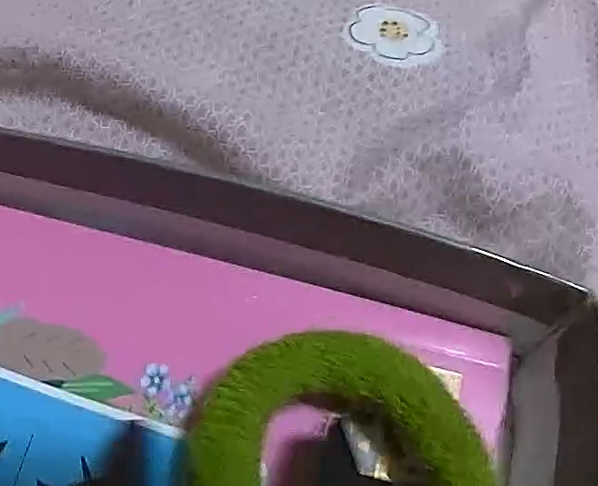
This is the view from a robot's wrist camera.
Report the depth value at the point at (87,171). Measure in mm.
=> 143 mm
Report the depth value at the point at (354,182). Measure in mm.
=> 165 mm
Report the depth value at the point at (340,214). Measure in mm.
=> 136 mm
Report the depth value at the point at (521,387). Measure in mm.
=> 140 mm
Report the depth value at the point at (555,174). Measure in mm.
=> 174 mm
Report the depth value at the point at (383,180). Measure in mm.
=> 166 mm
